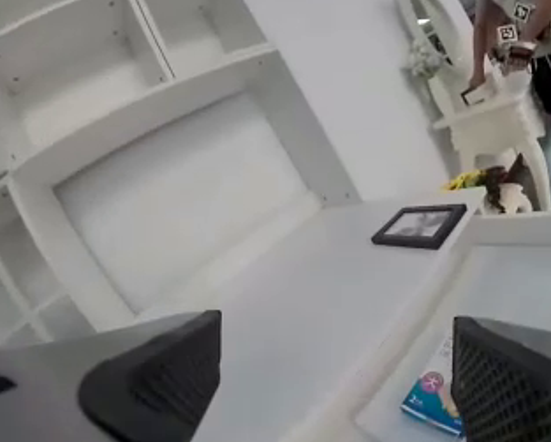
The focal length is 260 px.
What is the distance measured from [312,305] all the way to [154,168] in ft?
2.03

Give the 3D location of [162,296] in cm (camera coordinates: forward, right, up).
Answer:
(76.1, -32.5, -21.7)

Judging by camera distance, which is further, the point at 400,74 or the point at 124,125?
the point at 400,74

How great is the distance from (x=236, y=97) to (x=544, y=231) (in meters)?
0.93

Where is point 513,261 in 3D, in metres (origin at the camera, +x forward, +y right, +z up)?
(0.345, 0.400, -0.082)

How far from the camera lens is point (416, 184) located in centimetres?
111.0

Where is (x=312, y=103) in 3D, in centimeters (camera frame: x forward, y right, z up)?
(68.2, 9.4, 32.3)

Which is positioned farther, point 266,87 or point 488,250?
point 266,87

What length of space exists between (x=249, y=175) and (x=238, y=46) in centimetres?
41.8

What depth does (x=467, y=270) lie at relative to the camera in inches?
16.07

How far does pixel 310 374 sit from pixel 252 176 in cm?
67.7

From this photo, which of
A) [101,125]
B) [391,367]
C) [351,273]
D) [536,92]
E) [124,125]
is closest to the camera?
[391,367]

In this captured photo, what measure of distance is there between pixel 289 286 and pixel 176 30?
87.8 cm

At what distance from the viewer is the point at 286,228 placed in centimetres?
89.9

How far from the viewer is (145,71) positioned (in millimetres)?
698

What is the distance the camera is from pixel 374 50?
103.5 centimetres

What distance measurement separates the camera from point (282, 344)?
0.41 m

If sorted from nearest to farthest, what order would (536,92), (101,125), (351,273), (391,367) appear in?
(391,367)
(351,273)
(101,125)
(536,92)

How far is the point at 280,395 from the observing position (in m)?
0.32

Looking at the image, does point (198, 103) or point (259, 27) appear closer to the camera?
point (259, 27)

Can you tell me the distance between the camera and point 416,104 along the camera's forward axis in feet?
3.68

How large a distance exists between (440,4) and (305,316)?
6.288 ft

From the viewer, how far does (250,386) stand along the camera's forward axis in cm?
36.4
